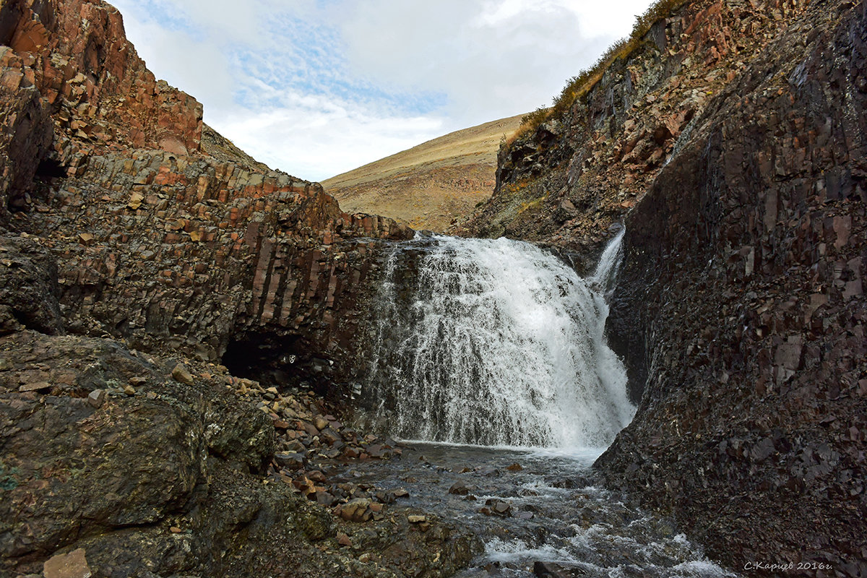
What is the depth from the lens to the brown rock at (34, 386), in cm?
390.4
